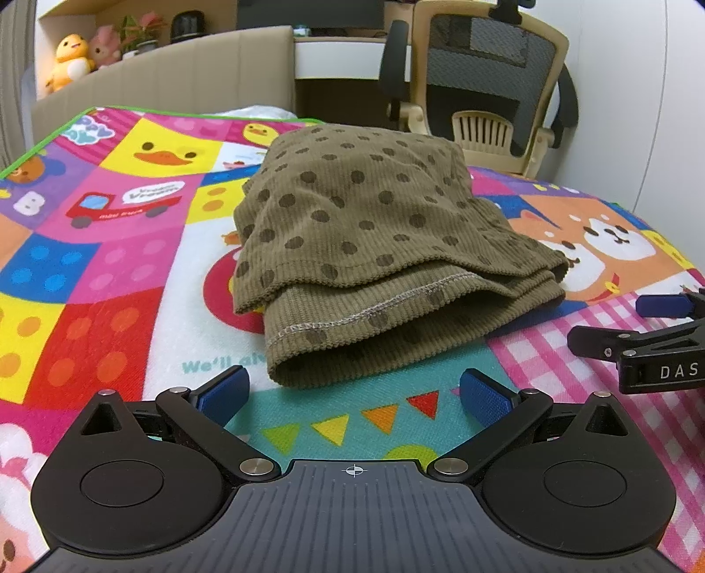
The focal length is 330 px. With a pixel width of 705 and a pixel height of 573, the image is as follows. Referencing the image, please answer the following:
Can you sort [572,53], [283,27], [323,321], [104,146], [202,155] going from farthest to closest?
1. [283,27]
2. [572,53]
3. [202,155]
4. [104,146]
5. [323,321]

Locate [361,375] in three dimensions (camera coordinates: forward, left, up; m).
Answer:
(0.157, -0.004, -0.041)

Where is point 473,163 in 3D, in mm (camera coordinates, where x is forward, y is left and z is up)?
(843, -341, 360)

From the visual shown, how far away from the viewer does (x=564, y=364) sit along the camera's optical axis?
162mm

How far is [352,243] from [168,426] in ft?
0.433

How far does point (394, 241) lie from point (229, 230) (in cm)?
16.4

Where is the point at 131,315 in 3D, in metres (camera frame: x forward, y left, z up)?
(0.187, 0.150, -0.017)

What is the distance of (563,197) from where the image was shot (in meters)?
0.391

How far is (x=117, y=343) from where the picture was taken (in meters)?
0.167

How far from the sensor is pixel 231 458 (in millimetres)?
62

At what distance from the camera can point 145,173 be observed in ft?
1.361

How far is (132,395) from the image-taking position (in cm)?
13.7

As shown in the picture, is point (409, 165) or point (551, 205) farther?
point (551, 205)

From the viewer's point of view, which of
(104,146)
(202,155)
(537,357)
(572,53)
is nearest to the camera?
(537,357)

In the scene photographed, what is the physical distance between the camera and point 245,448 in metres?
0.067

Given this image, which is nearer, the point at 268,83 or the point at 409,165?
the point at 409,165

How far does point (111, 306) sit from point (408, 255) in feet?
0.679

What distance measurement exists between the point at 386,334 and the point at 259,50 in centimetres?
119.1

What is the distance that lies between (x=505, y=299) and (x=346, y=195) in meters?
0.115

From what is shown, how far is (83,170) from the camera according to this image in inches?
13.09

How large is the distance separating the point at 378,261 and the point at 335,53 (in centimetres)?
117.6

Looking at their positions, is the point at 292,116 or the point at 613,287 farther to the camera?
the point at 292,116

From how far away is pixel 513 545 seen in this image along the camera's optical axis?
0.037 metres
